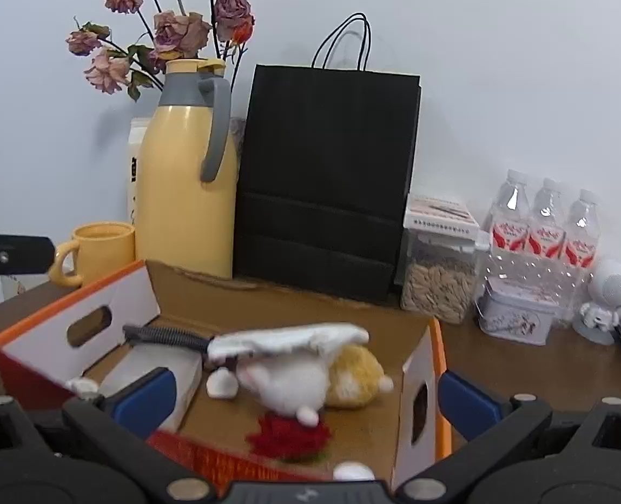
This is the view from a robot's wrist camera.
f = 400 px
> How far back from the lens is the spot at (34, 16)? A rough figure will do.
Relative to the camera, the spot at (34, 16) sits at a depth of 79 centimetres.
> Which one is more in the foreground, the spot at (512, 161) or the spot at (303, 461)?
Between the spot at (512, 161) and the spot at (303, 461), the one closer to the camera is the spot at (303, 461).
> Checking: how far is the spot at (370, 431) from my camera right now? A rough figure will do.
From the viewpoint of this photo, the spot at (370, 431) is 31 centimetres away.
> What is the depth value of the spot at (313, 36)? A rough figure will do.
The z-distance from the camera to the spot at (313, 36) is 62 centimetres.
> Based on this photo, what's the distance between the spot at (512, 161) and the spot at (313, 36)? A rough figure will do.
The distance separating the spot at (512, 161) and the spot at (313, 36) is roughly 39 centimetres.
> Compute the depth difference, the spot at (0, 282) minus the spot at (183, 384). A rough figure will do.
From the viewpoint, the spot at (0, 282) is farther than the spot at (183, 384) by approximately 79 centimetres.
> dist the spot at (0, 282) to the spot at (34, 16)? A rough figure will do.
Straight-line distance, the spot at (0, 282) to the spot at (34, 16): 88 centimetres.
